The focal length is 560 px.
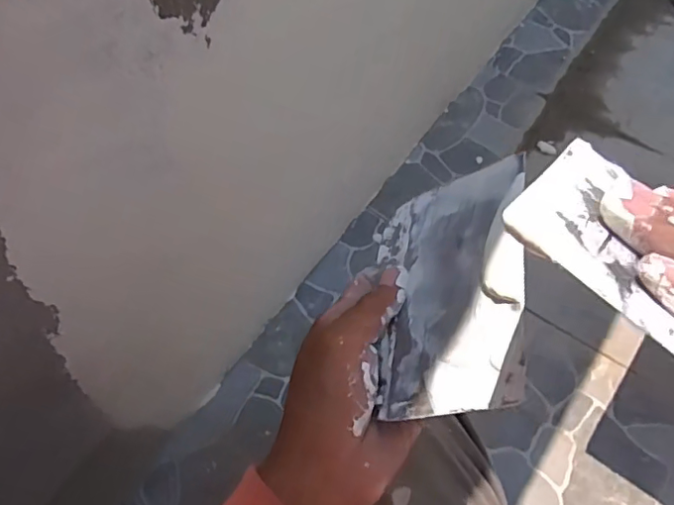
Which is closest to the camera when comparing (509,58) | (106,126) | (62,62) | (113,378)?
(62,62)

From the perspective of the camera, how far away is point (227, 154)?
632 millimetres

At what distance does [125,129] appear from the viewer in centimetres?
36.2

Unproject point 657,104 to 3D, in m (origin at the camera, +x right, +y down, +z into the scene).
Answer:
(0.556, -0.257, 0.968)

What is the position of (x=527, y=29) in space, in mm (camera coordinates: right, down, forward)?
(356, -416, 1039)

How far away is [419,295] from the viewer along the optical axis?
30.0 centimetres

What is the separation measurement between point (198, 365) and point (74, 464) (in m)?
0.179

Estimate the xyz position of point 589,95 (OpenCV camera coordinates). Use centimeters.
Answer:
(44.3, -27.6, 98.0)

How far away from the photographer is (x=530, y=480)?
68.0 cm

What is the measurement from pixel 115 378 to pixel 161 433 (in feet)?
0.376

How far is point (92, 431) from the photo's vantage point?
520mm

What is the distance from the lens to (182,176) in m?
0.587

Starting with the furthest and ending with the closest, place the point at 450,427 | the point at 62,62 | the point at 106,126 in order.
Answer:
the point at 450,427, the point at 106,126, the point at 62,62

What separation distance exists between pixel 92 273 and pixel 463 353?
1.261ft

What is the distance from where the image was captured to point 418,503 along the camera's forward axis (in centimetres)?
41.2

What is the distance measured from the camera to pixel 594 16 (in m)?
1.061

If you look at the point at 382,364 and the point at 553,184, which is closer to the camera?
the point at 553,184

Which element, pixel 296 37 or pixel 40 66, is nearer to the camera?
pixel 40 66

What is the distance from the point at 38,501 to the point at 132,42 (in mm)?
410

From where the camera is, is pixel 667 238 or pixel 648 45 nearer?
pixel 667 238

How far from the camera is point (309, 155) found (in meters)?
0.727

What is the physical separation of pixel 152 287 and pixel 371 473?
1.270 ft

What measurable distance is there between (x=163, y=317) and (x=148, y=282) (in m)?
0.051
